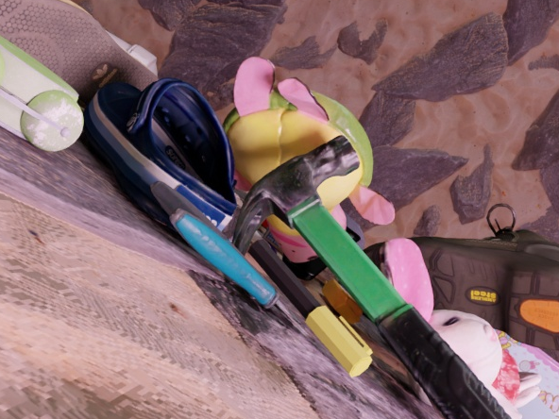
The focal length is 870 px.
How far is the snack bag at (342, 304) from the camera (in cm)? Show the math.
Edge pixels: (323, 284), (358, 321)
Physical span across the line of sight ≈ 5.1 cm
Apparent span = √((358 − 323)² + (321 − 284)²) = 51 px
Distance from the camera = focal length × physical span / apparent span = 870 × 5.1 / 51 = 87.0 cm
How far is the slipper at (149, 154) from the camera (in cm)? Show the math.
Edge pixels: (117, 82), (222, 230)
Physical span across the line of sight ≈ 14.8 cm
Apparent span = √((222 − 117)² + (230 − 82)²) = 181 px
Distance from the camera = focal length × physical span / apparent span = 870 × 14.8 / 181 = 71.1 cm
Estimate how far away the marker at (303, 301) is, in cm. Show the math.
Edge pixels: (253, 244), (367, 369)
Physical span across the line of sight ≈ 11.5 cm
Apparent span = √((367 − 253)² + (369 − 244)²) = 169 px
Distance from the camera = focal length × physical span / apparent span = 870 × 11.5 / 169 = 59.2 cm
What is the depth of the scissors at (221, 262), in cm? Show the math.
Edge pixels: (153, 183), (306, 336)
Physical span across the line of sight ≈ 14.1 cm
Apparent span = √((306 − 153)² + (336 − 183)²) = 216 px
Distance from the camera = focal length × physical span / apparent span = 870 × 14.1 / 216 = 56.8 cm
